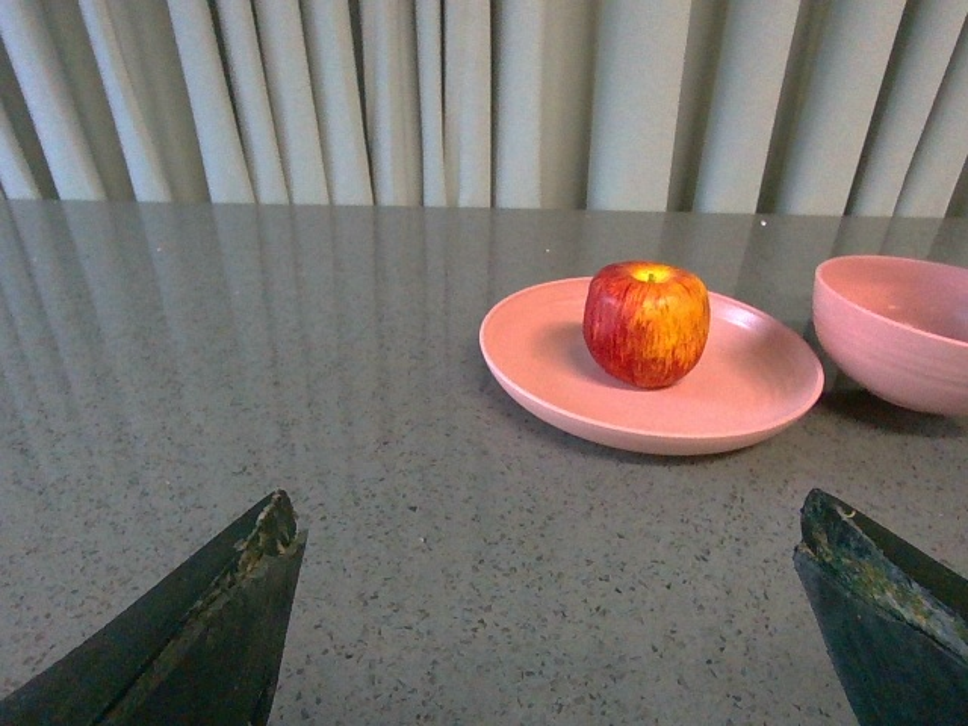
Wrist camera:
Question: Right or left: which way to slide the gripper toward the bowl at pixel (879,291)?
Answer: right

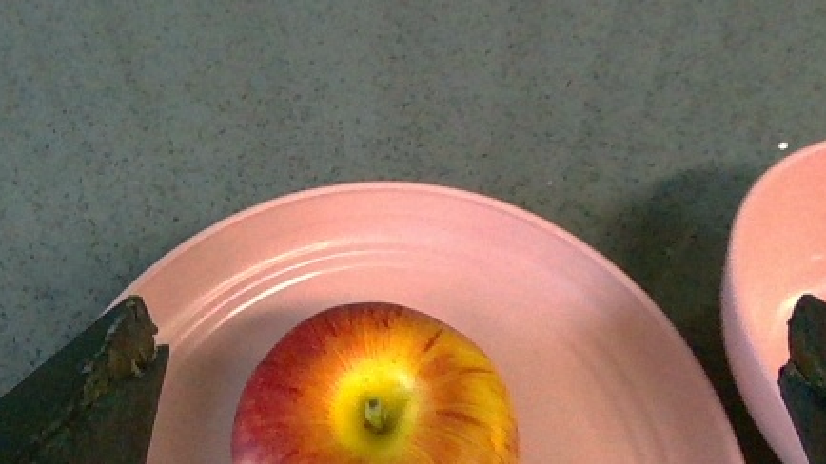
Question: Right or left: which way to slide the gripper toward the apple?
Answer: left

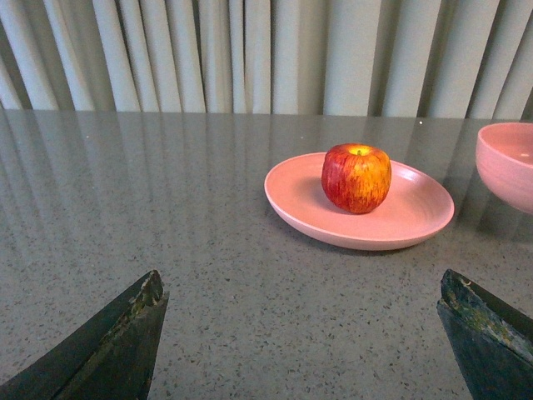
Question: Right or left: which way to slide the gripper toward the plate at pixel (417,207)?
Answer: right

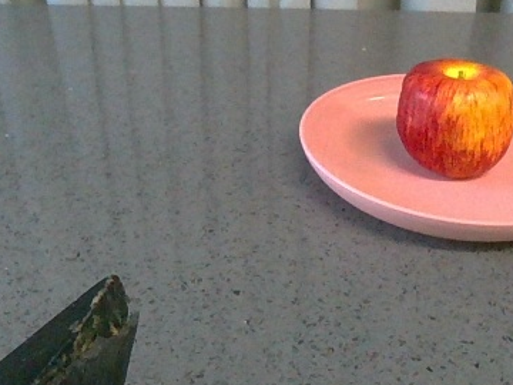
Question: Right or left: which way to slide the gripper toward the apple?
Answer: right

